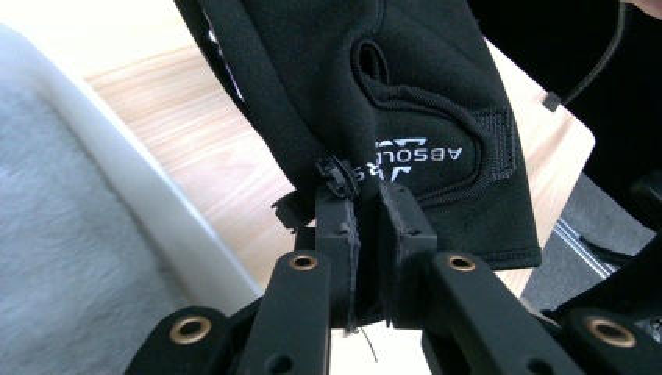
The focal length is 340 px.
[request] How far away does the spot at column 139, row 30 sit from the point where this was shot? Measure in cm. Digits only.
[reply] 30.4
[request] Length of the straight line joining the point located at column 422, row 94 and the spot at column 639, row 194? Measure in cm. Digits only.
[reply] 45.5
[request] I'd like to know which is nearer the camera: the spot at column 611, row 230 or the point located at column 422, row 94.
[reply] point located at column 422, row 94
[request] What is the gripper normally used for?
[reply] It is used to grasp and move objects.
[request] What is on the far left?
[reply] A white bin with a grey, fuzzy-looking inside
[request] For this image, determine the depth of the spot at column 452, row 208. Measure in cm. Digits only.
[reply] 11.4
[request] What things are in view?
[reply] Black fabric item, gripper, white bin, wooden table
